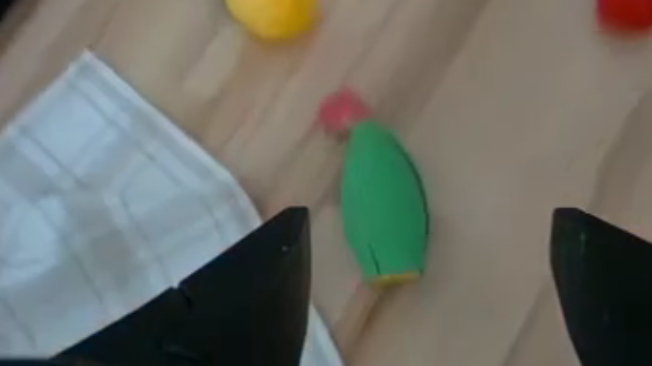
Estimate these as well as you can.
Q1. From this vantage point, how far off is the spot at pixel column 567, row 201?
A1. 14.2 inches.

Q2. Measure the straight-line distance from the spot at pixel column 397, row 326 to the spot at pixel column 35, row 206.
A2. 8.6 inches.

Q3. Estimate how far from the lens the spot at pixel column 35, row 206 is.
A3. 14.5 inches.

